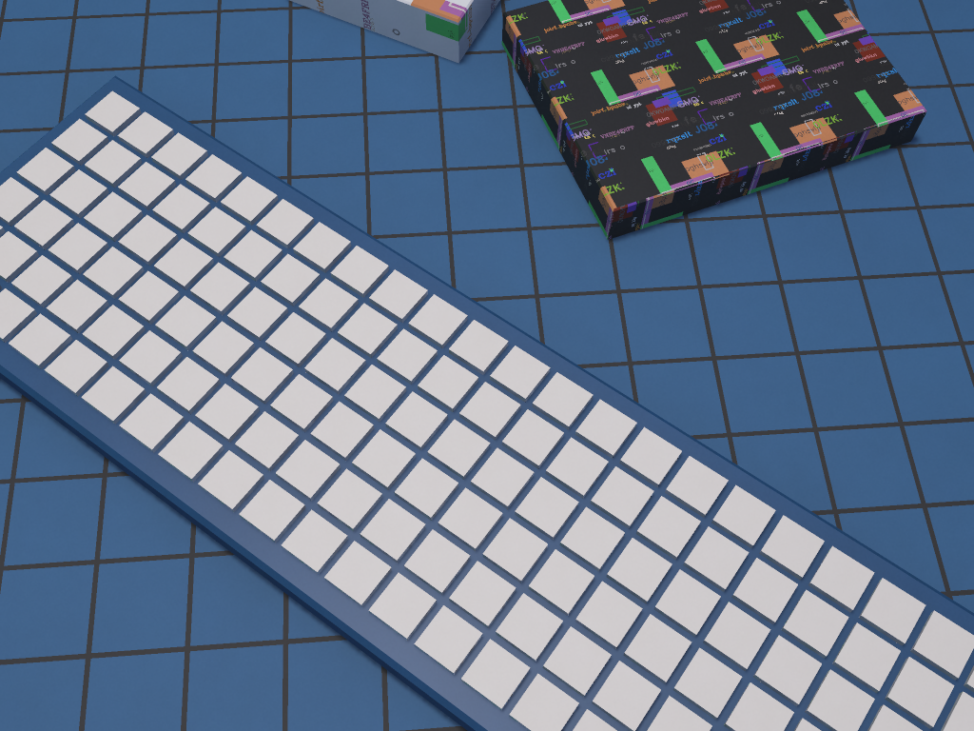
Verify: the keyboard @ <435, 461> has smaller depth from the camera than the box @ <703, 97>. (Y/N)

Y

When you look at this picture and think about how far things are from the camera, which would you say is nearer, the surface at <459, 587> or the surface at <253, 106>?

the surface at <459, 587>

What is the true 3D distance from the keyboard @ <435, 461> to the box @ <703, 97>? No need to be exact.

about 0.20 metres

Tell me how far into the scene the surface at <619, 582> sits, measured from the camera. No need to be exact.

about 0.38 metres

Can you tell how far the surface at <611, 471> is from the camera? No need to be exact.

about 0.40 metres

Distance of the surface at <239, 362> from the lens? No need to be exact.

about 0.42 metres

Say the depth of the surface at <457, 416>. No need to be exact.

about 0.41 metres

